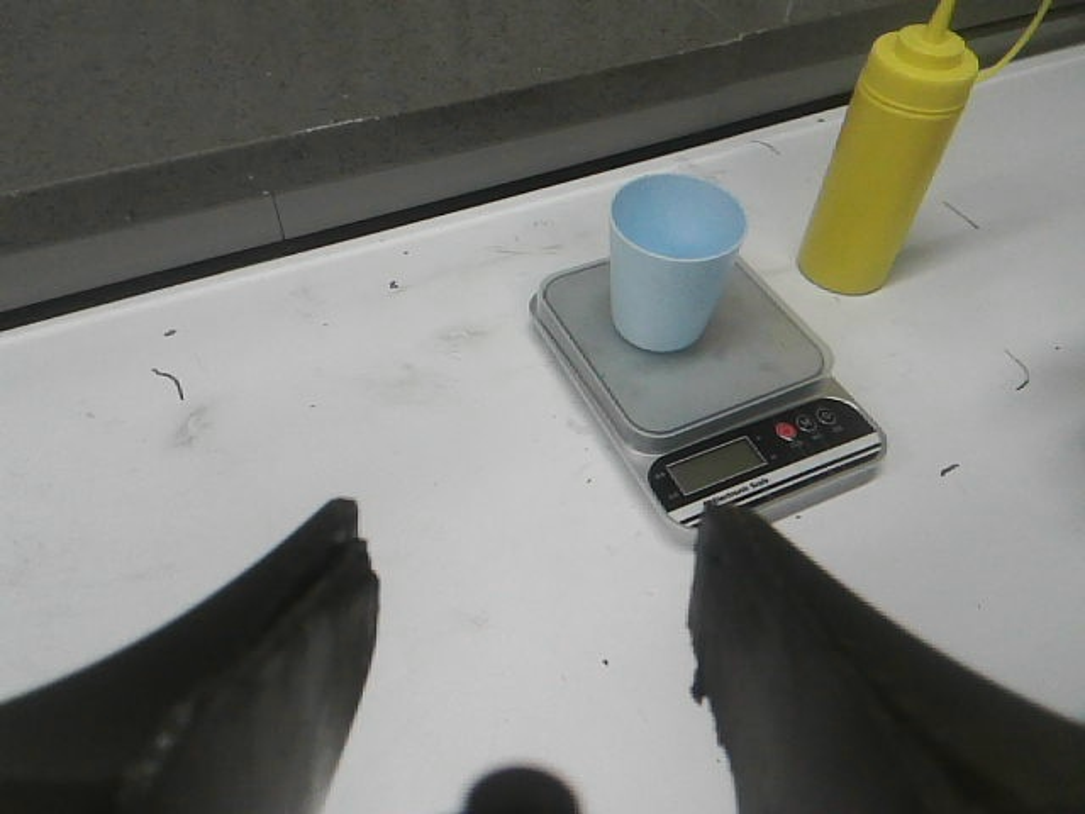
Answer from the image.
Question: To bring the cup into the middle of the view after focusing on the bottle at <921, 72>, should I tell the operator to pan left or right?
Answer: left

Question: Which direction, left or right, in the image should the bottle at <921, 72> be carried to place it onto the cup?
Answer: left

